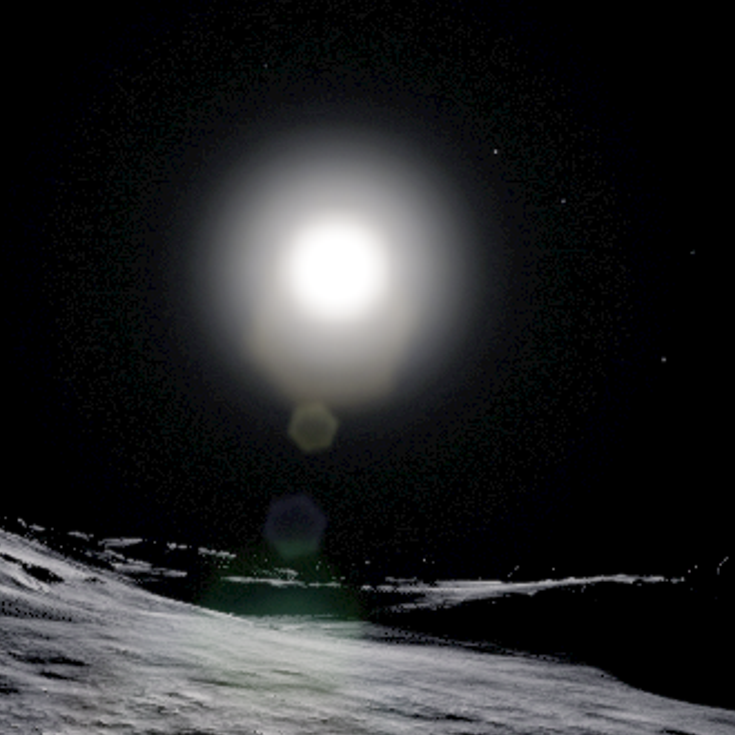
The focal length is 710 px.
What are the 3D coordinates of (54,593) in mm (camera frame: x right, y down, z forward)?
(-8720, 6440, 18332)

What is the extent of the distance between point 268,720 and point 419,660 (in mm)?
8180

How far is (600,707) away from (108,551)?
45259mm

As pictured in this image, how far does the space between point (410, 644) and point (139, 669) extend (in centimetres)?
998

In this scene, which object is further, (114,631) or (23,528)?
(23,528)

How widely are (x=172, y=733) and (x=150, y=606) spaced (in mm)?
14509

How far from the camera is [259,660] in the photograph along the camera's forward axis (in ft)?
41.7

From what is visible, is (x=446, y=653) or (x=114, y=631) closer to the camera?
(x=114, y=631)

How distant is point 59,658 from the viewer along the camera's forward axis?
33.6ft

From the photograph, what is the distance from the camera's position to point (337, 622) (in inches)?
865

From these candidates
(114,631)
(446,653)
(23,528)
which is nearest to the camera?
(114,631)

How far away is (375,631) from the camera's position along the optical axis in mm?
20146

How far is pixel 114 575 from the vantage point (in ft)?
92.6

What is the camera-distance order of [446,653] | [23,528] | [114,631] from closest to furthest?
[114,631], [446,653], [23,528]

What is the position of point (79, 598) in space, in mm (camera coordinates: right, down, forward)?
(-8332, 6805, 19041)

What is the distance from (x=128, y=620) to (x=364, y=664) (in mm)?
6495

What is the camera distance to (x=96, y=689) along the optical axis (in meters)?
8.63

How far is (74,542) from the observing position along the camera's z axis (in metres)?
47.7

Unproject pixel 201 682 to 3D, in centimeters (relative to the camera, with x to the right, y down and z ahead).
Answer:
(-250, 482, 989)

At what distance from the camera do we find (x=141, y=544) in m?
57.6

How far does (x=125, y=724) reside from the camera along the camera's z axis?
7.08 metres

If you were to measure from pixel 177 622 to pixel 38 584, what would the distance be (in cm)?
446
